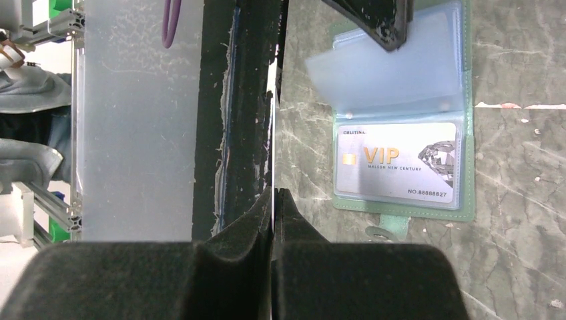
Query: Is the pixel column number of the pale credit card @ x=396, y=158 higher than that of the image's centre column?
Result: yes
Query: Does a rightward nudge carry the card holder @ x=396, y=91 toward the centre or away from the centre of the image?
Result: away from the centre
